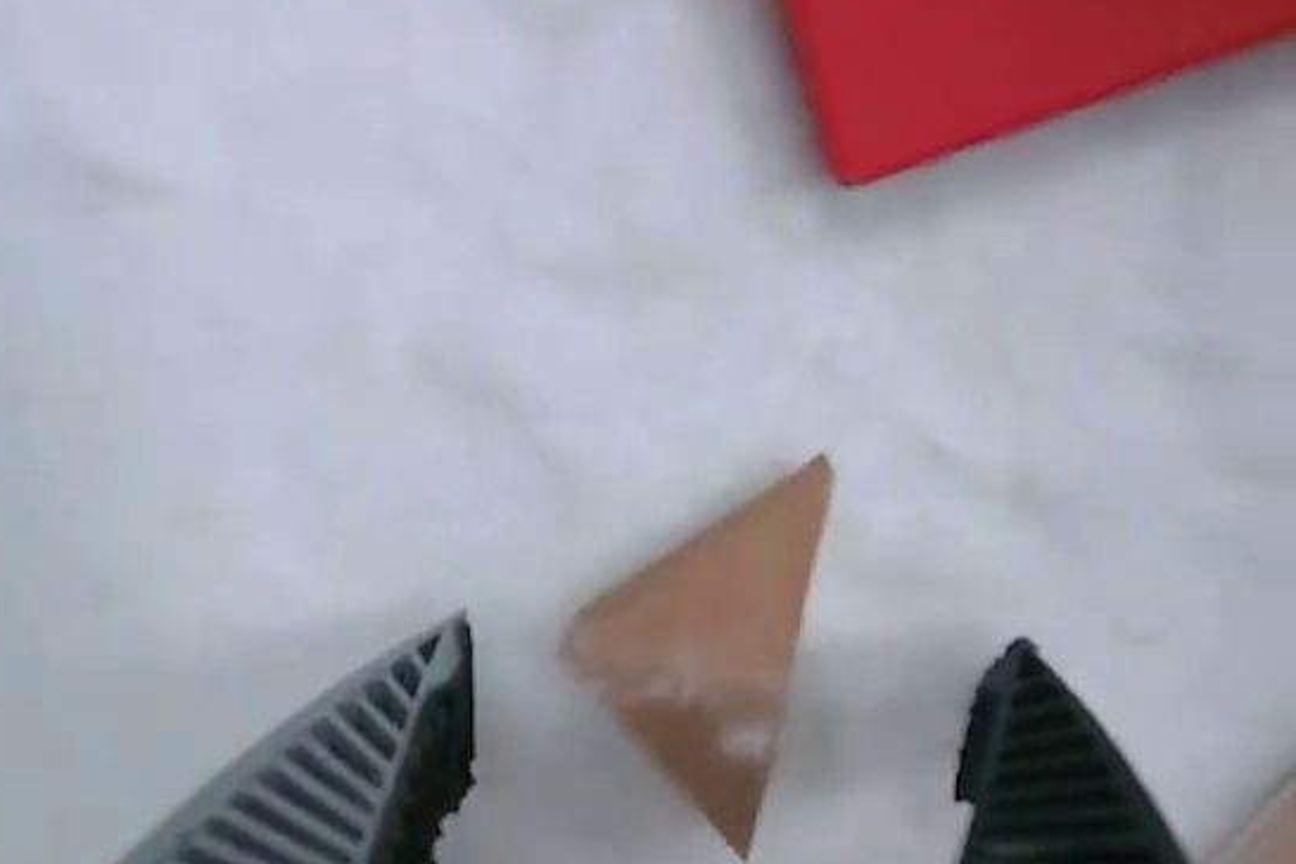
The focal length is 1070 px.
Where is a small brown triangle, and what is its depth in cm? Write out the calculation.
Position in the image: (708, 642)
Edge pixels: (579, 610), (793, 658)
Span in the image = √((793 - 579)² + (658 - 610)²) = 219 px
Actual span ≈ 2.5 cm
Depth = focal length · actual span / span in the image = 1070 · 2.5 / 219 = 12.2 cm
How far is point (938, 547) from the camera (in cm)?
12.0
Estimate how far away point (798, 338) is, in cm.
11.3
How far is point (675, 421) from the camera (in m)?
0.118
